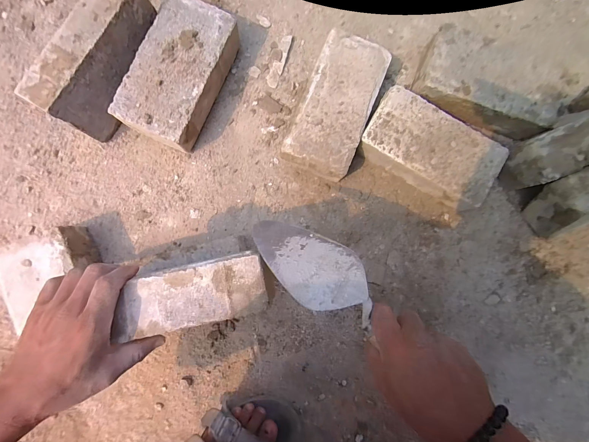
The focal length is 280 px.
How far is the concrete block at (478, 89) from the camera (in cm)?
45.1
